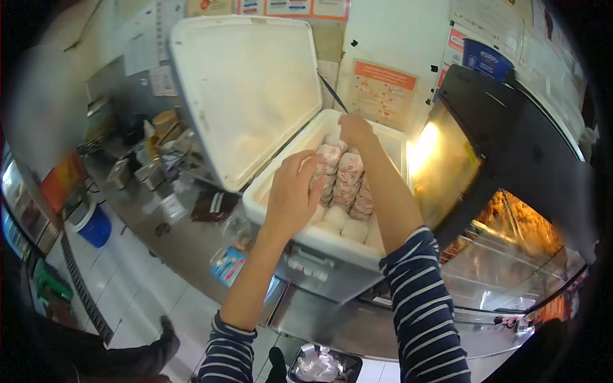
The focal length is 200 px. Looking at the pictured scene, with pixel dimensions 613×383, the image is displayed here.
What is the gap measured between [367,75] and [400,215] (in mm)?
501

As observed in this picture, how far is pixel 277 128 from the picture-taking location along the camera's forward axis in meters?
0.442

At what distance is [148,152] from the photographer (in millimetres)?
758

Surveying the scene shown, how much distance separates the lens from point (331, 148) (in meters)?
0.608

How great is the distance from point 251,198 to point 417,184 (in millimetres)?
373

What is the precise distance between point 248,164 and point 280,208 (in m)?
0.140

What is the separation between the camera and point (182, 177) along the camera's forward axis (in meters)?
0.836

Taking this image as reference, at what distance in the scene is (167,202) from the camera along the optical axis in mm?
704

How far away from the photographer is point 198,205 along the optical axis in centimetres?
71.2

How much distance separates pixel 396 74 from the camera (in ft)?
1.656

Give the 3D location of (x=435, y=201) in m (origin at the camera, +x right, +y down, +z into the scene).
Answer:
(0.320, 0.028, 0.399)

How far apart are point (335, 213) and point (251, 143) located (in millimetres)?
347

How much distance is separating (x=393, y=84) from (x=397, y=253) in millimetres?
557

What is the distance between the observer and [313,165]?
0.975 feet

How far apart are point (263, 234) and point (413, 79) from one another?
0.625 meters

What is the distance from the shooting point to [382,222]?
267 millimetres

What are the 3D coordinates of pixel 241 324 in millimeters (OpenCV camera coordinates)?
(-95, 207, 239)

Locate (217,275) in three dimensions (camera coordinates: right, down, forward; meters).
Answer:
(-0.271, 0.273, 0.536)
